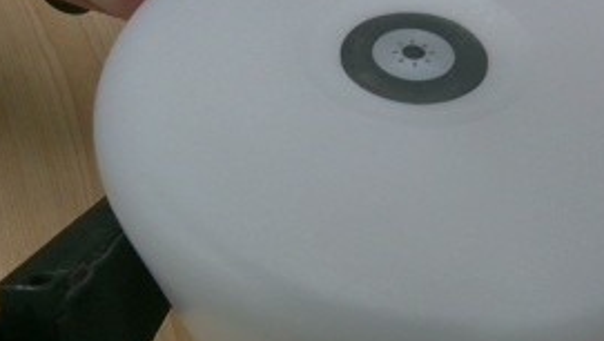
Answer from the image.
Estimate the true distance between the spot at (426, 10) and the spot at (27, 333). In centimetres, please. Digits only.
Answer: 7.0
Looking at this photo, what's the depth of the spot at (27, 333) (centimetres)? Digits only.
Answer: 6.5
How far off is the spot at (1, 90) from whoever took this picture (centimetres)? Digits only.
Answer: 24.9
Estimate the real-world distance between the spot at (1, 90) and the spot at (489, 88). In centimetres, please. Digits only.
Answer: 25.6
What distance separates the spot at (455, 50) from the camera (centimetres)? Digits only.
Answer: 6.5
